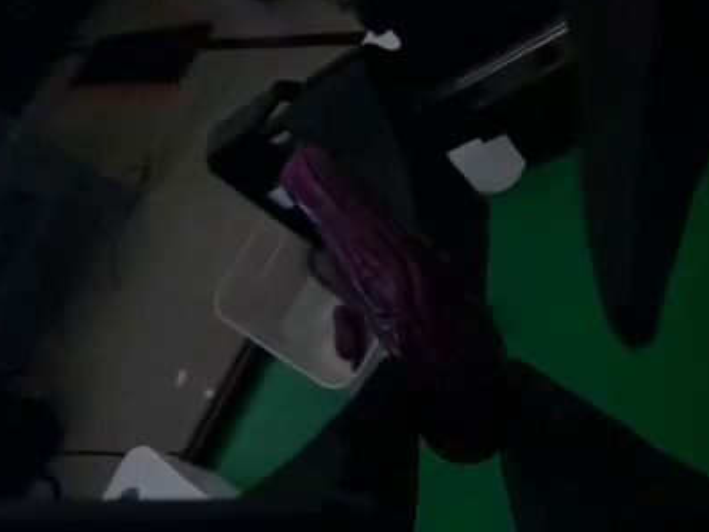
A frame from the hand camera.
The eggplant @ [390, 293] is it farther from camera than the spot at [679, 299]? No.
So how far is the spot at [197, 241] from the eggplant @ [390, 293] in m? Digits only. 2.31
What is the distance between the camera and the spot at [125, 436] in m? Digits only. 2.02
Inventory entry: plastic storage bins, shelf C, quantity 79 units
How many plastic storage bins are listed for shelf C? 79 units
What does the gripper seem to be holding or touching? It is holding a long, dark purple object that looks like an eggplant.
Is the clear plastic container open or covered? Open
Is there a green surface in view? Yes, there is a green surface in view.
How far into the scene is the spot at [197, 241], counting from the camera in m? Digits only. 2.32
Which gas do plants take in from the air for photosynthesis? Carbon dioxide
